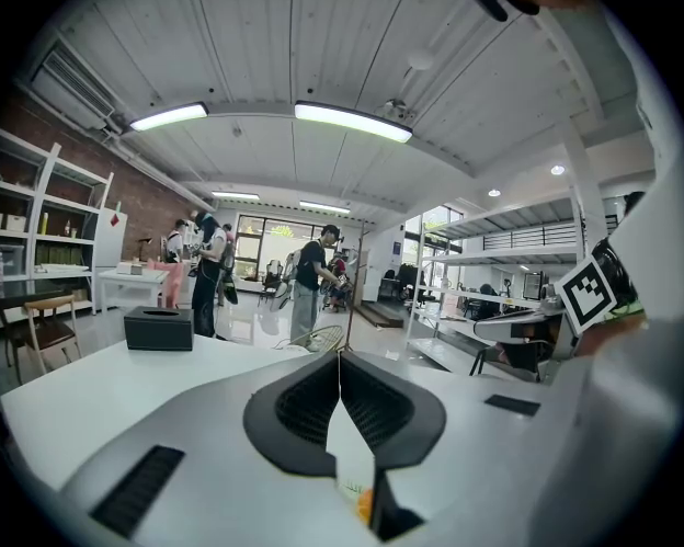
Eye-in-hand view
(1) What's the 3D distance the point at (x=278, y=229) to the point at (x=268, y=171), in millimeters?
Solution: 1974 mm
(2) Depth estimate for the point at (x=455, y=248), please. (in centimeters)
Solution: 653.0 cm
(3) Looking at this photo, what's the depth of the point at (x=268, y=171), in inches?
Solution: 115.2 in
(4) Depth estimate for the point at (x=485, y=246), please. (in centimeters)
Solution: 673.1 cm
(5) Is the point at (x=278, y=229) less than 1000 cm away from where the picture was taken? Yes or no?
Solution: yes
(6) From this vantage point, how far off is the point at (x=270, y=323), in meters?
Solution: 2.836 m
